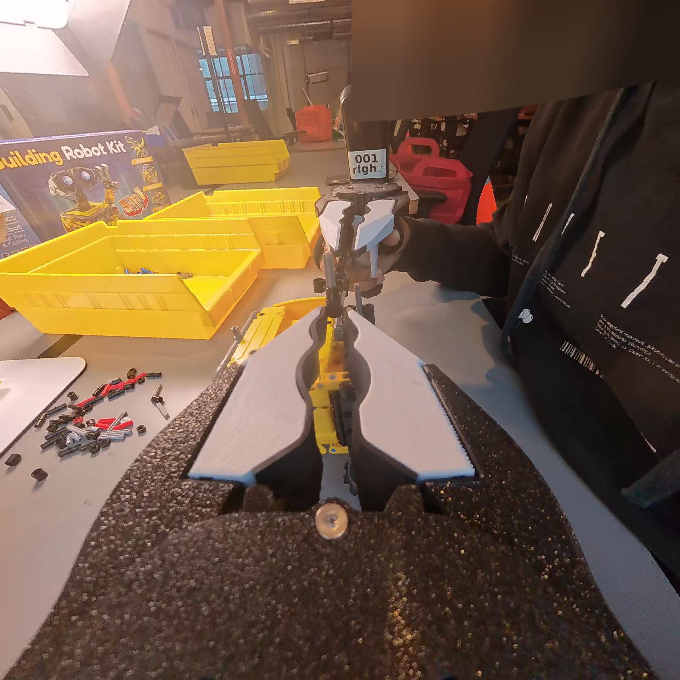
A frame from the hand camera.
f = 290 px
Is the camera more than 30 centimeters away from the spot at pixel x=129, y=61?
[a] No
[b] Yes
b
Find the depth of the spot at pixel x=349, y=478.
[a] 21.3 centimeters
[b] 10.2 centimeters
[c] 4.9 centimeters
a
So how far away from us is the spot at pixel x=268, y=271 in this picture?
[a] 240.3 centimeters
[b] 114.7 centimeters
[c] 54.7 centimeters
c
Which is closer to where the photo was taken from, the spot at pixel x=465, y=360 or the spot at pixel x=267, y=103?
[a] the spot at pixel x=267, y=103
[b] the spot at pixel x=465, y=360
b
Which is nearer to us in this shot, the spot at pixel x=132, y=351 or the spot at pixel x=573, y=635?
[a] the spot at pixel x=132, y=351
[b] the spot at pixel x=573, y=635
b
